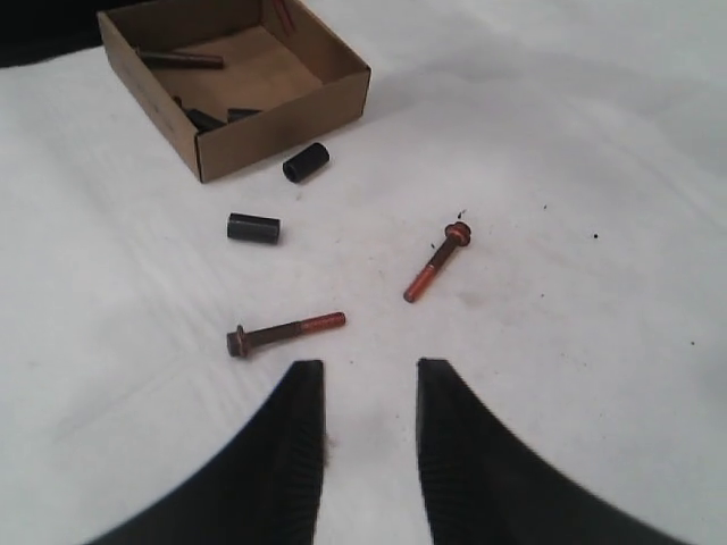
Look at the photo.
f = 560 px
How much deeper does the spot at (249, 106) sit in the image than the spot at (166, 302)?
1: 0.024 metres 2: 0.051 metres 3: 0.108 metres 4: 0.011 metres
3: 0.108 metres
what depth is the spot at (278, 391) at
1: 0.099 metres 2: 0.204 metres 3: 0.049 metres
1: 0.099 metres
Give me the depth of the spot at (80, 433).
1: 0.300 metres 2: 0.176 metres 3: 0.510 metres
1: 0.300 metres
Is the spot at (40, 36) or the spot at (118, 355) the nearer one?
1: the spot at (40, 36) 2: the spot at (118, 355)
2: the spot at (118, 355)
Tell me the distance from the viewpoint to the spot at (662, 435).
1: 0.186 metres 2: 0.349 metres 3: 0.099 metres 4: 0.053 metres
2: 0.349 metres
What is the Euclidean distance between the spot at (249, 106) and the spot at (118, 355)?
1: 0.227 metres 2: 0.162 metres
1: 0.227 metres
